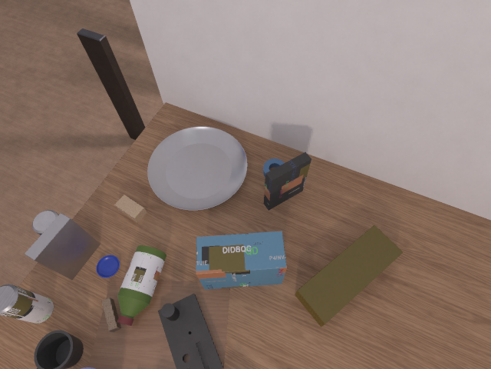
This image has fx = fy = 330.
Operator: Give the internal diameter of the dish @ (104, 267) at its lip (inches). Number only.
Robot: 2
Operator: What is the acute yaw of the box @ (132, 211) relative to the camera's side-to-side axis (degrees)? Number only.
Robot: 33
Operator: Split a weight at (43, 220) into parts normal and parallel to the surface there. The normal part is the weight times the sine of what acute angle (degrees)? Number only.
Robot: 90
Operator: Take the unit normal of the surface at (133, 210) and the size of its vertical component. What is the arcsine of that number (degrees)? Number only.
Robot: 90
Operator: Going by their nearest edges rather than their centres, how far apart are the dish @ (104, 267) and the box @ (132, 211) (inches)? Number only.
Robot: 4
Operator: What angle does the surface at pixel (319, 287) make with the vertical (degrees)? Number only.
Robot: 90
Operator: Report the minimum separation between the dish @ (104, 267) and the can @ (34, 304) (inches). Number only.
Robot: 4
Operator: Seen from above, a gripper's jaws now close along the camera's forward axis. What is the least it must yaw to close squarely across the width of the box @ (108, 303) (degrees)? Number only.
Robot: 64
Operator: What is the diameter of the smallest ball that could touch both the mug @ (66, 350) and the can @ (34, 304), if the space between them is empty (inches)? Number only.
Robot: 2
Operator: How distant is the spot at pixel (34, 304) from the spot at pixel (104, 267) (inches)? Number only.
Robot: 6
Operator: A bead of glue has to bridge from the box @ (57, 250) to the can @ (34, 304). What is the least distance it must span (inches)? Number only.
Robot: 2
